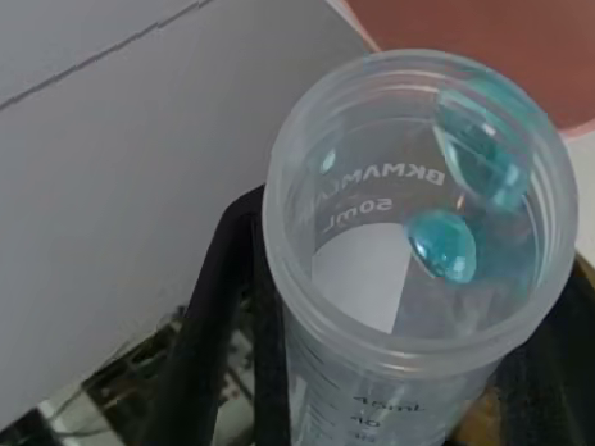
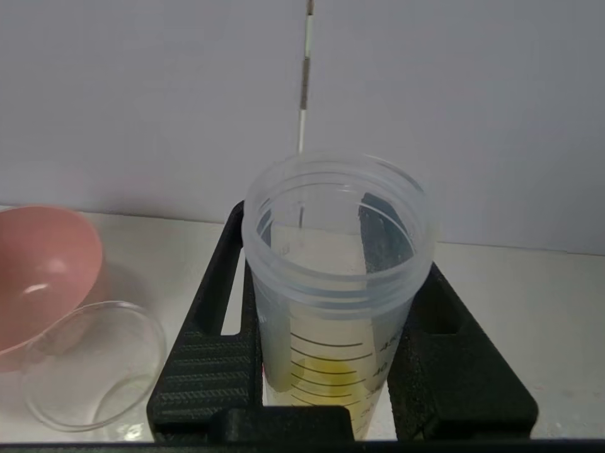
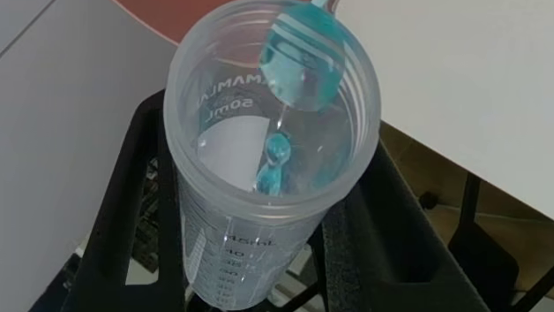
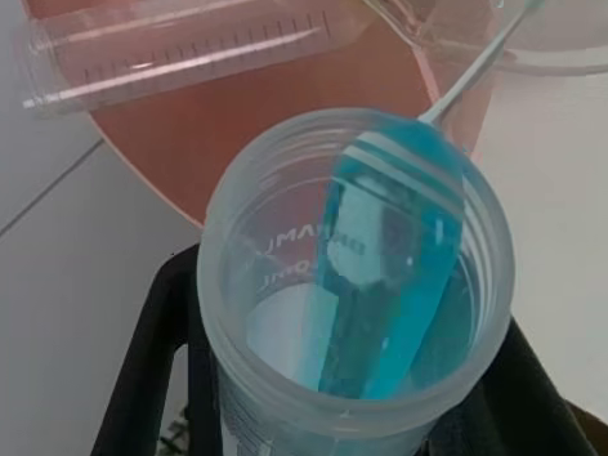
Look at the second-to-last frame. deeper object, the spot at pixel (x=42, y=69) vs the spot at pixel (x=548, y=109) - The spot at pixel (x=42, y=69).
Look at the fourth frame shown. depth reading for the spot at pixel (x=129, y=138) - 0.290 meters.
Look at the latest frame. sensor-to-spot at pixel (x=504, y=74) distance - 0.278 meters.
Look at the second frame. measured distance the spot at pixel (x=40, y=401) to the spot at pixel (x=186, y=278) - 0.160 meters.
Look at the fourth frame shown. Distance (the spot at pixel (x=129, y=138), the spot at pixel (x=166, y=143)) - 0.013 meters.
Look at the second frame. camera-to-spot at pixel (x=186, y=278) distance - 0.410 meters.
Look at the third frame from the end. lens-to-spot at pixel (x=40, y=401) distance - 0.322 meters.
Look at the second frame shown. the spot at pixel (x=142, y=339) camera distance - 0.359 meters.
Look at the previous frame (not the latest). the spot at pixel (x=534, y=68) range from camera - 0.278 meters.
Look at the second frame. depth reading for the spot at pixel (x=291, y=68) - 0.318 meters.
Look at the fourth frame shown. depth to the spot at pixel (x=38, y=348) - 0.498 meters.
